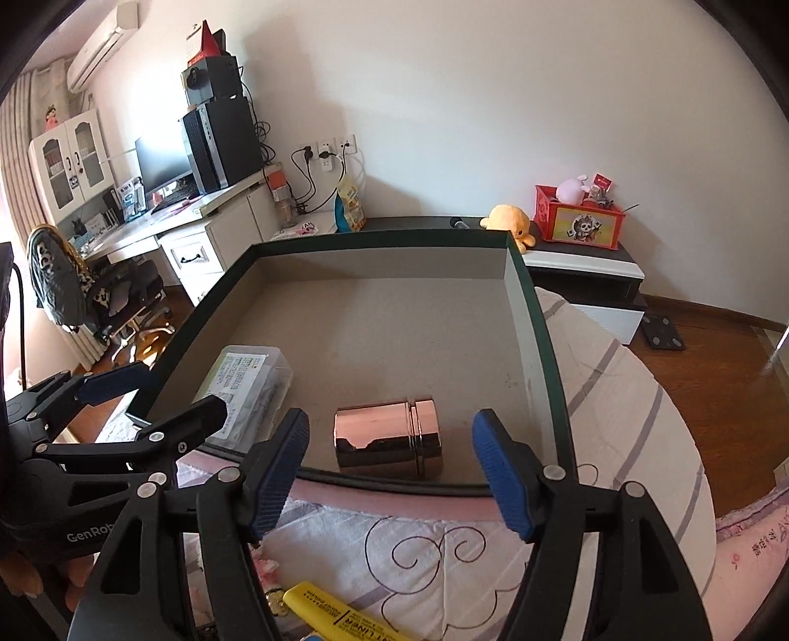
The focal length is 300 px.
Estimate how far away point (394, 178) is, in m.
1.14
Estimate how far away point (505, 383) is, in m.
0.20
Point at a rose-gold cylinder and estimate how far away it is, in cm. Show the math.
Location: (393, 439)
Endpoints: (335, 446), (439, 438)
Apparent size = √((439 − 335)² + (446 − 438)²) = 104 px
Real size ≈ 5.0 cm
Distance from the camera = focal length × real size ÷ apparent size = 300 × 5.0 ÷ 104 = 14.4 cm
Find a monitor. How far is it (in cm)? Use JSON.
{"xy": [162, 159], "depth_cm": 101.2}
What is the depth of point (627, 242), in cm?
104.3
